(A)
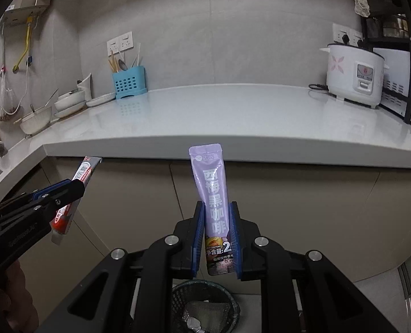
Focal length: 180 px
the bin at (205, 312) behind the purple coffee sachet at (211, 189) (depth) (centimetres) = 45.3
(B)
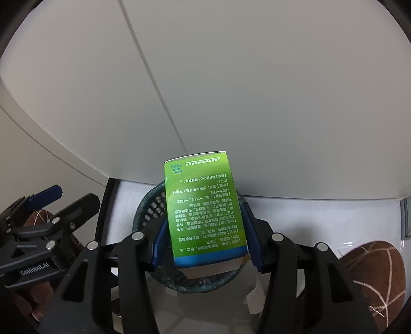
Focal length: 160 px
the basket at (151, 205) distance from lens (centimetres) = 38.4
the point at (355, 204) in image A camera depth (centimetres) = 24.2
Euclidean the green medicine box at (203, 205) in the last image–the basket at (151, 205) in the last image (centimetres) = 33.2
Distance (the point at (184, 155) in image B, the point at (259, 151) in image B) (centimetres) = 13.8
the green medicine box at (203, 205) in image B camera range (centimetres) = 9.5
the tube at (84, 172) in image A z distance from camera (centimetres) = 15.7
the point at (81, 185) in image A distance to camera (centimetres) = 14.1
